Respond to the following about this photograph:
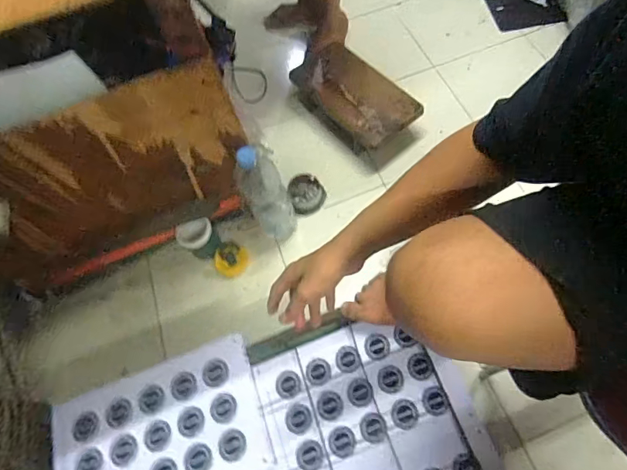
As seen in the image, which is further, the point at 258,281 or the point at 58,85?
the point at 258,281

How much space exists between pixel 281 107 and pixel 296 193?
11.48 inches

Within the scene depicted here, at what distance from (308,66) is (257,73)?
0.722 feet

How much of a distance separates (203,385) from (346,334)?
0.257 metres

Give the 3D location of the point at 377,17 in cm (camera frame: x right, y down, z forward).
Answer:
(20.8, -69.9, 131.5)

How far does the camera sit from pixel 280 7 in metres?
1.358

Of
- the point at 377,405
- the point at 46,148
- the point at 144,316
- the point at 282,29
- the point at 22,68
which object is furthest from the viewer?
the point at 282,29

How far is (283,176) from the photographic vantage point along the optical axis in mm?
1076

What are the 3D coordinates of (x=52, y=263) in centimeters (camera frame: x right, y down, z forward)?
(-51.7, 4.8, 92.3)

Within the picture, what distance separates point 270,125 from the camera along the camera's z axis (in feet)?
3.882

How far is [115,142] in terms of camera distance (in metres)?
0.711

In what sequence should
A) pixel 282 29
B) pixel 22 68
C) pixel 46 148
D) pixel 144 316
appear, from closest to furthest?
pixel 22 68
pixel 46 148
pixel 144 316
pixel 282 29

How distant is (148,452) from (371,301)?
1.395ft

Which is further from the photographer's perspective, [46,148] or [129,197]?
[129,197]

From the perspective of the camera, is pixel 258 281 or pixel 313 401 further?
pixel 258 281

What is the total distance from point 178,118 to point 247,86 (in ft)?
2.114

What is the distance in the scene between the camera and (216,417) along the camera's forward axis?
77.8 cm

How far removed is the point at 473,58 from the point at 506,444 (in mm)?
1004

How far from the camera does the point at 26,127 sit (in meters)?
0.623

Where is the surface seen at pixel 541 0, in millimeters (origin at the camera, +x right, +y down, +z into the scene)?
(718, -737, 1256)

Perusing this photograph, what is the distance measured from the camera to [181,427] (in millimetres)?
774

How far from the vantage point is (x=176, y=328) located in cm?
102.3

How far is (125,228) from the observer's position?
0.917 metres
